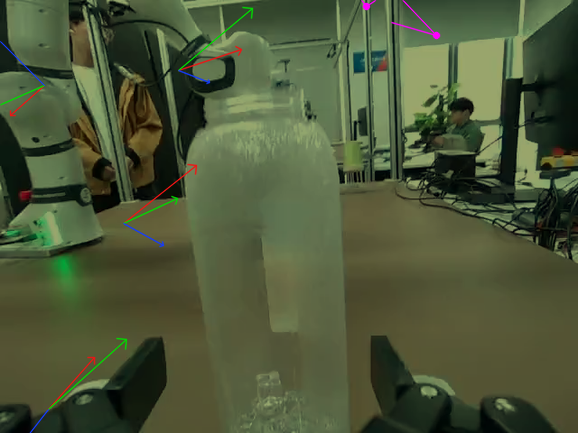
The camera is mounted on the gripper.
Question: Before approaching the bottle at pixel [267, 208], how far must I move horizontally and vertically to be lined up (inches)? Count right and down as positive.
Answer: [-0.1, -2.3]

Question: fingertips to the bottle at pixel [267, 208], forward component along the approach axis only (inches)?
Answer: 0.9

